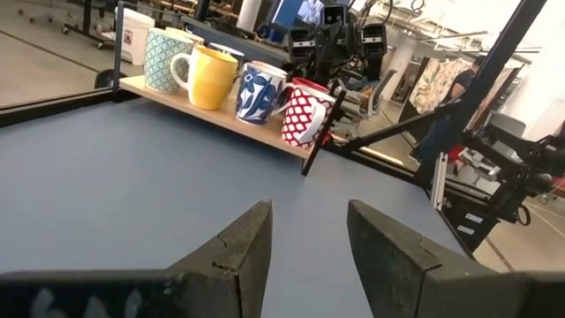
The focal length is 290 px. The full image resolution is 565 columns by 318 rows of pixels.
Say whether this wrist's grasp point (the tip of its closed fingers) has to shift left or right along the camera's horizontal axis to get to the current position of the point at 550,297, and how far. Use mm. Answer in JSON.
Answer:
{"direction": "right", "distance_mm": 24}

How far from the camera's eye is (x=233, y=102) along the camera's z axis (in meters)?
0.656

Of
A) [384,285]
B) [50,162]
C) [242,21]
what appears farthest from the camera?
[242,21]

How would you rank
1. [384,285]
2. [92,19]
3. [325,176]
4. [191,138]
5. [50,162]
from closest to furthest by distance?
[384,285]
[50,162]
[191,138]
[325,176]
[92,19]

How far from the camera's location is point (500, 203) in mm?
708

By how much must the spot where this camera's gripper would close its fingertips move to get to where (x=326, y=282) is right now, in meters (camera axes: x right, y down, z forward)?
(0.036, 0.117, 0.212)

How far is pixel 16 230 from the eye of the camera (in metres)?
0.246

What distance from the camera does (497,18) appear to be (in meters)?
3.495

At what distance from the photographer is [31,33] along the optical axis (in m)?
3.432

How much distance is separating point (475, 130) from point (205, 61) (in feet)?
2.920

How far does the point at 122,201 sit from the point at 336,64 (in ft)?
1.485

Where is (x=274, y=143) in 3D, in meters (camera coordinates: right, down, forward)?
(-0.020, -0.034, 0.536)

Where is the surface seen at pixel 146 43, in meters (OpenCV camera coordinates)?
(-0.253, -0.216, 0.521)

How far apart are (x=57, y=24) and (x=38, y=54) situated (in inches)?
65.09

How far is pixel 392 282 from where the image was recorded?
7.2cm

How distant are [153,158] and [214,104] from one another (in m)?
0.188

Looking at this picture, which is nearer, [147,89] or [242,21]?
[147,89]

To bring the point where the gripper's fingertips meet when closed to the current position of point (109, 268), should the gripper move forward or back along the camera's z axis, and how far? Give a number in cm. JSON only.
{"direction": "forward", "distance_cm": 13.7}

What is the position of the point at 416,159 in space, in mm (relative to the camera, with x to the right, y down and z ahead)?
(347, -5, 754)

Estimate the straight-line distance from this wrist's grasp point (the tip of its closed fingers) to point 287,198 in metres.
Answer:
0.343

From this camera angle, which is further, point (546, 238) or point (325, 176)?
point (546, 238)

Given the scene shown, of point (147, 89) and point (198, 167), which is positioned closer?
point (198, 167)

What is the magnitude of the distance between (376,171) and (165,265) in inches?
21.94

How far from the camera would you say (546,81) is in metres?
2.943

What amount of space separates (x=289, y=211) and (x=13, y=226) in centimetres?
29.9

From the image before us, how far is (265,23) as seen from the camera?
1373mm

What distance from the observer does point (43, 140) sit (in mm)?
365
